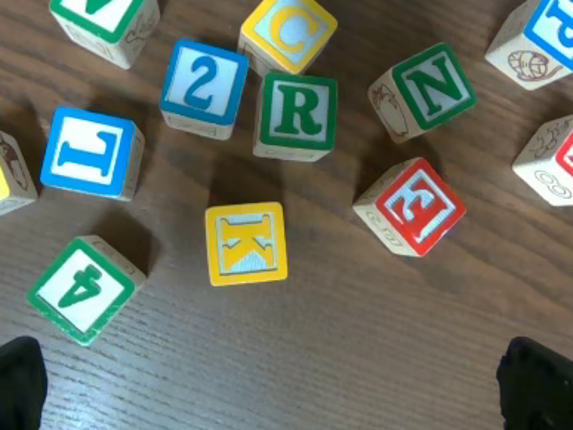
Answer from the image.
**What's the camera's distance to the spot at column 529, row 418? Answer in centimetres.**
8.5 centimetres

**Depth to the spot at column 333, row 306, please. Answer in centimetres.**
22.1 centimetres

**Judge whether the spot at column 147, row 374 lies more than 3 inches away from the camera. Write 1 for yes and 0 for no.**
1

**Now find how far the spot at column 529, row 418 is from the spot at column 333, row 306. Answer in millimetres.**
138 millimetres

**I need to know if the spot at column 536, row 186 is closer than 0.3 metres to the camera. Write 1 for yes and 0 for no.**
1

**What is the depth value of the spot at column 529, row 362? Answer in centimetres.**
8.6 centimetres

